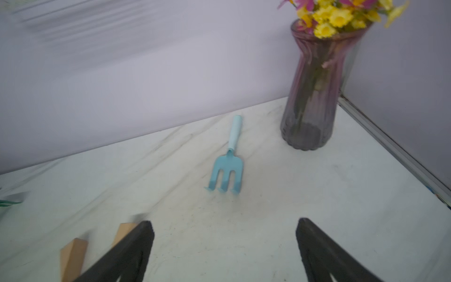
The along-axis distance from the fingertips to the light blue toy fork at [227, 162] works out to 0.231 meters.
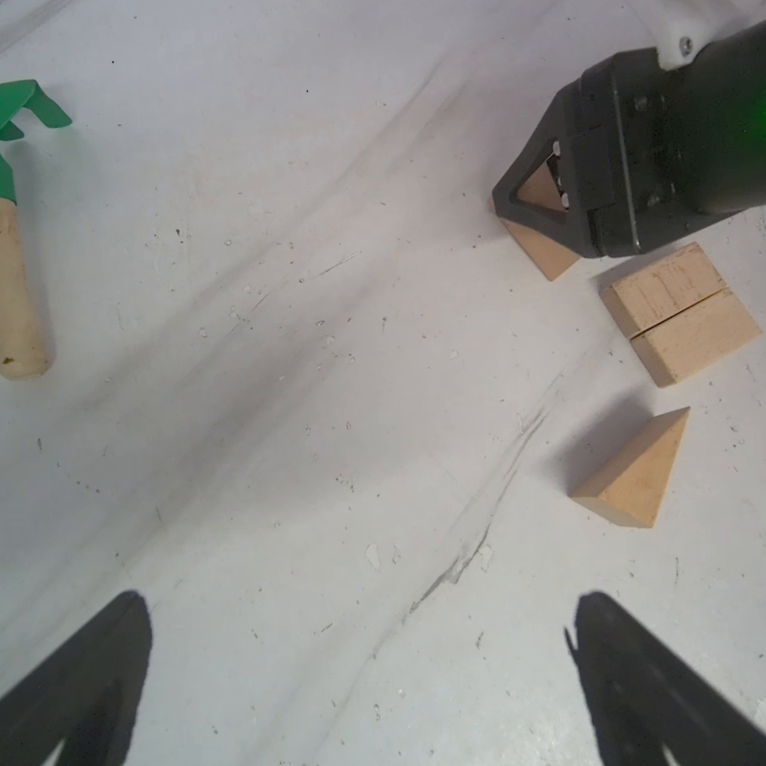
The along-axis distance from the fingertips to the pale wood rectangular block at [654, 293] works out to 0.177 meters.
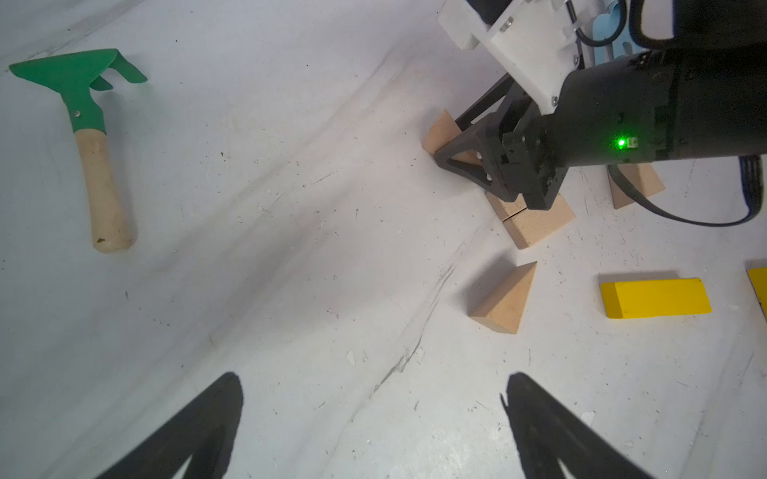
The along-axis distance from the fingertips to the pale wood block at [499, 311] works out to 0.096 meters.
